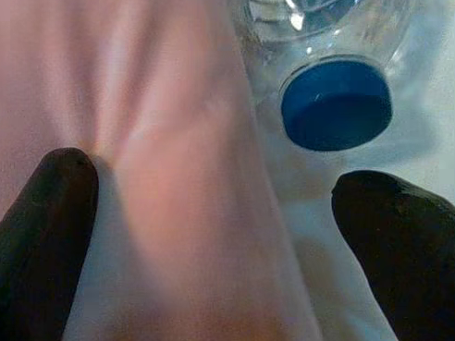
Q: how wide the blue cap near (337, 103) is (millimetres)? No need to be exact. Just the number.
A: 32
Q: How far back from the lens is the blue cap near (337, 103) (millimetres)? No need to be exact. Just the number.
A: 108
